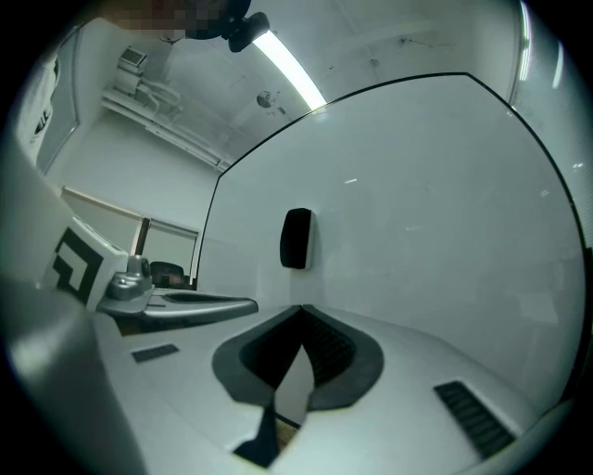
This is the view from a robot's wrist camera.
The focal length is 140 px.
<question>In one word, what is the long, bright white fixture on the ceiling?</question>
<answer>Light</answer>
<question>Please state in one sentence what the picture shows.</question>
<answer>The picture shows a wide-angle view from a gripper facing a large, glossy white board with a dark, rounded object on it, in a room with a lit ceiling.</answer>
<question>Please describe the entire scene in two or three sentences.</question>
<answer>The fisheye view shows a pale gripper with dark, ridged jaws in front of a large, glossy white panel that has a dark, rounded object against it. To the left, there is a grey mechanical part beside a white surface bearing a bold black marking. A bright strip light and various fixtures are visible on the ceiling above.</answer>
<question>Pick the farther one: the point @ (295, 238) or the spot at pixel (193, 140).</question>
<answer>spot at pixel (193, 140)</answer>
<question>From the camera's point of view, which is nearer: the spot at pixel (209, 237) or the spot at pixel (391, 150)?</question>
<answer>spot at pixel (391, 150)</answer>
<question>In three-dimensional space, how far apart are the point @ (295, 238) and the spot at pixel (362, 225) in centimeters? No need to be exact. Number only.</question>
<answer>12</answer>
